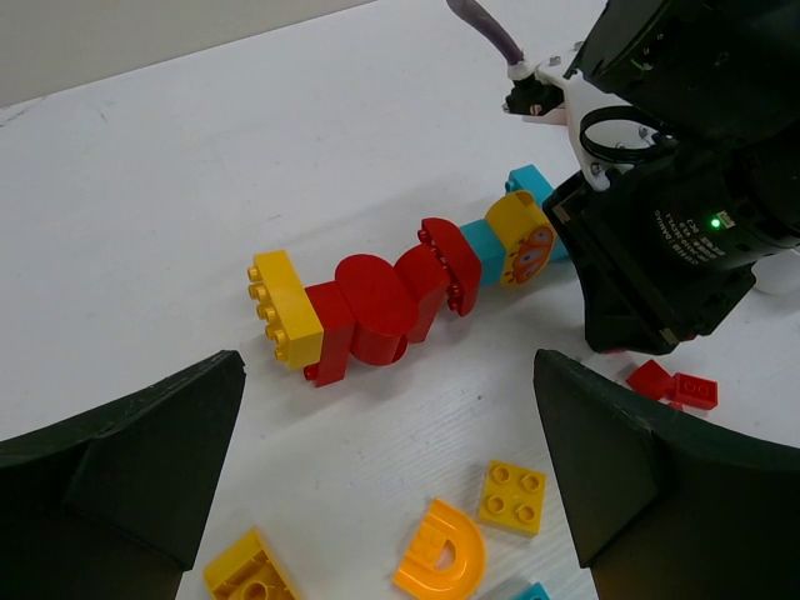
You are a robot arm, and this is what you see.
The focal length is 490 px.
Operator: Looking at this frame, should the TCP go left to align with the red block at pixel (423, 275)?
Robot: No
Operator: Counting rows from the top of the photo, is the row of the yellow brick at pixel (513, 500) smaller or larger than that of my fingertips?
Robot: Larger
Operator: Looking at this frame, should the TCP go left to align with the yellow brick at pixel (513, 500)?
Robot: No
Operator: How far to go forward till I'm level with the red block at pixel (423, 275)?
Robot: 0.114 m
